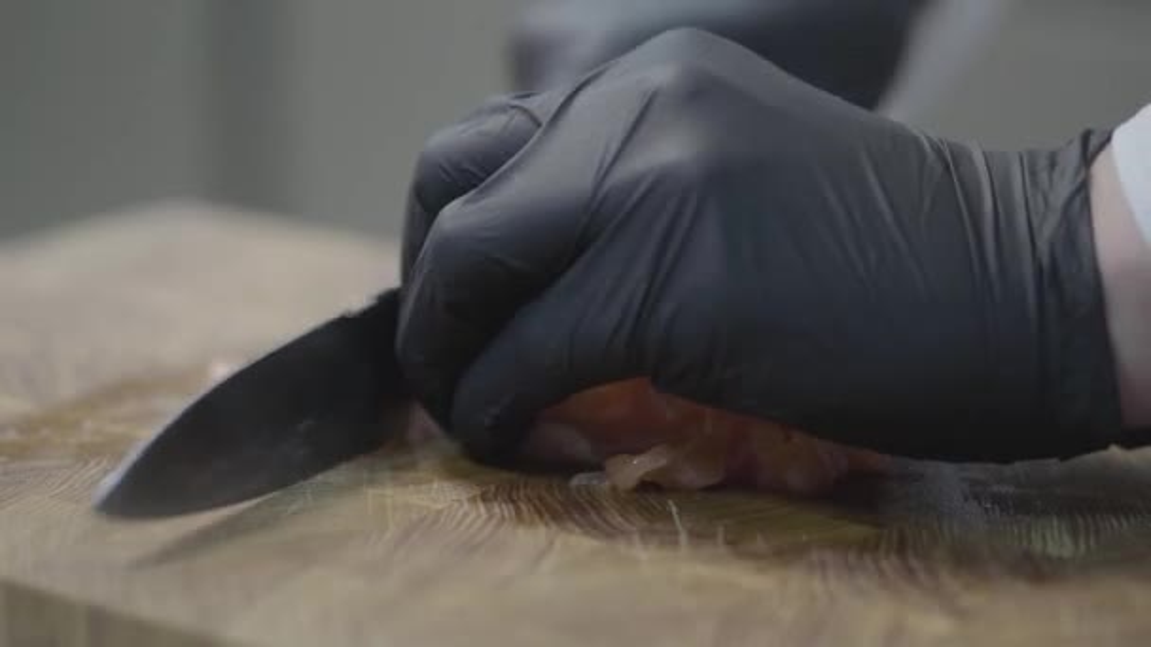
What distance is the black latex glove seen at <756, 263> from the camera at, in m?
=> 0.478 meters.
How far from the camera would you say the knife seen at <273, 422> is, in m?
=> 0.510 meters.
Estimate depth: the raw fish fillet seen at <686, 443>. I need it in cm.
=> 51.7 centimeters.
